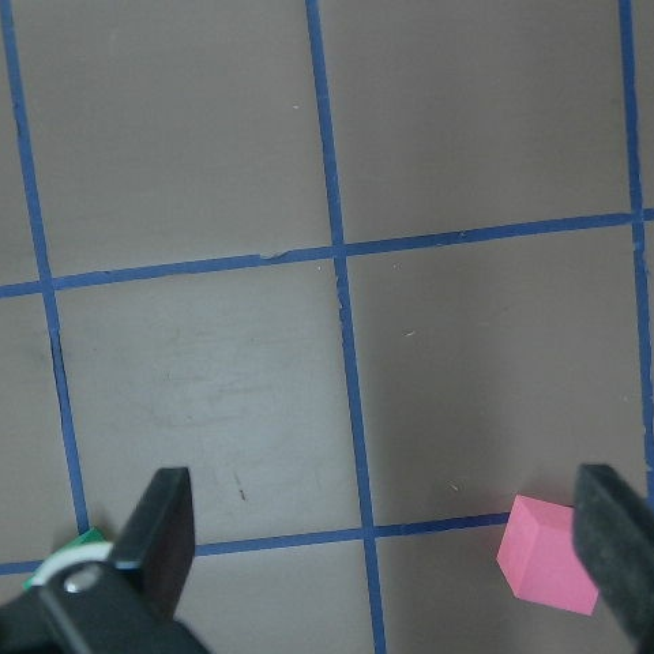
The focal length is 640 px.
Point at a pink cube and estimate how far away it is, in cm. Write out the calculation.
Position in the image: (545, 572)
Edges: (540, 602), (564, 507)
Size in pixels = √((564 - 540)² + (602 - 507)²) = 98 px
Actual size ≈ 7.9 cm
Distance from the camera = focal length × actual size / size in pixels = 640 × 7.9 / 98 = 51.6 cm
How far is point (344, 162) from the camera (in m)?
0.502
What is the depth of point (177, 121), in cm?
49.9
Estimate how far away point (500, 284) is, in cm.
51.1
